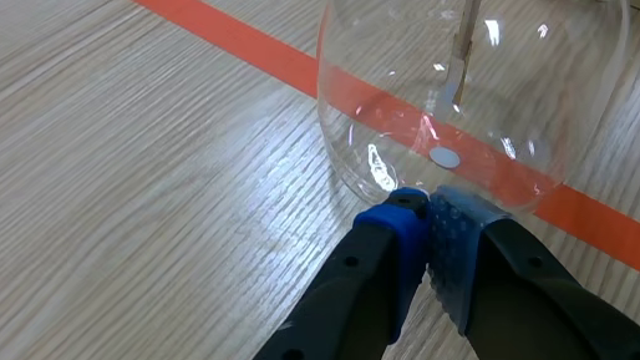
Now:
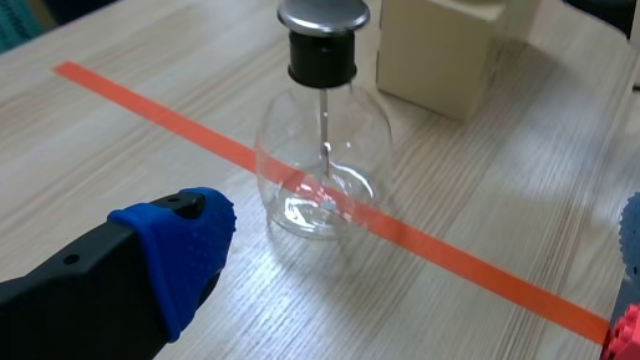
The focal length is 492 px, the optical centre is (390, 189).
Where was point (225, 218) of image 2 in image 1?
on the gripper
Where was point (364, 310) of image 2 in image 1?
out of view
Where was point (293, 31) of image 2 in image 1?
out of view
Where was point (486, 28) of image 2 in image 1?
out of view
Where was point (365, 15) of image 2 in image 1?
out of view
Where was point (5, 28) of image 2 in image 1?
out of view
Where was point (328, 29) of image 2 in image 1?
out of view
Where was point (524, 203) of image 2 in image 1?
out of view
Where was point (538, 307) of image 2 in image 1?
out of view
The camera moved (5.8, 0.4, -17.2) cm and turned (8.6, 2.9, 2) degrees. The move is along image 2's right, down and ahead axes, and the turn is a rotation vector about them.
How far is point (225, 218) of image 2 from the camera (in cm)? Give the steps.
Same point in image 1: it moves with the camera, so can't triangulate
Depth ~ 10.6 cm
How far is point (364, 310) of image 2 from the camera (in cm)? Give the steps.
Same point in image 1: out of view, so can't triangulate
Depth ~ 31.0 cm
